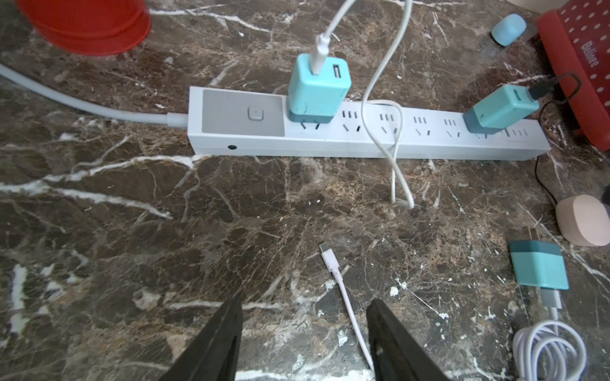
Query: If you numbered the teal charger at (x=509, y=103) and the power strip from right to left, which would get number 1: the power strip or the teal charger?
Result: the teal charger
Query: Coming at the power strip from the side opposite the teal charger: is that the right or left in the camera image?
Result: left
